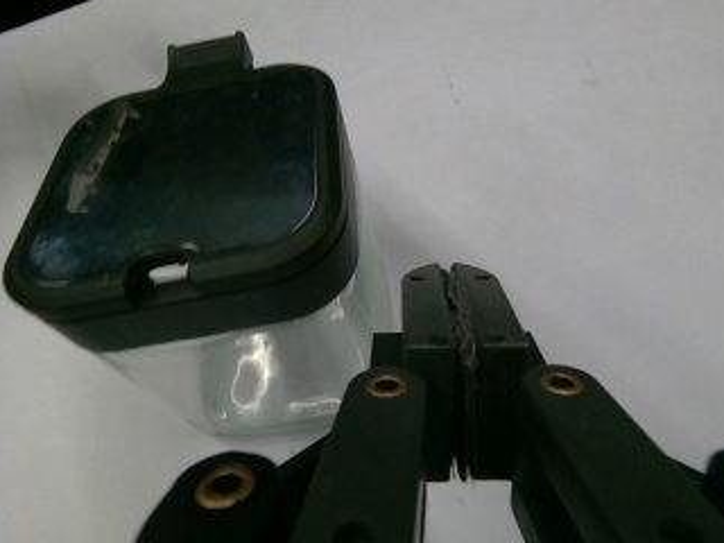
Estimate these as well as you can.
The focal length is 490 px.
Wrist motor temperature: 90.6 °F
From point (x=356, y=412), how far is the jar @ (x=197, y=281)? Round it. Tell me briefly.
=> roughly 5 cm
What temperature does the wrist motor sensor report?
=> The wrist motor sensor reports 90.6 °F.
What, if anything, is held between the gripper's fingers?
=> The gripper isn't holding anything.
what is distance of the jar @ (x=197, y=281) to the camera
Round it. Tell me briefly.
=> 10 cm or so.
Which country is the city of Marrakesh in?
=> Marrakesh is in Morocco.
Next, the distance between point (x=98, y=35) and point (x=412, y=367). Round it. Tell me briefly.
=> Just about 41 cm.
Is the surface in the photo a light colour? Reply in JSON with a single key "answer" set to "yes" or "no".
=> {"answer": "yes"}
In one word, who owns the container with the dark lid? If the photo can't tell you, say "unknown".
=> Unknown
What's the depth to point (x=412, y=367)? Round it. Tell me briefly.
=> That's 8 cm.
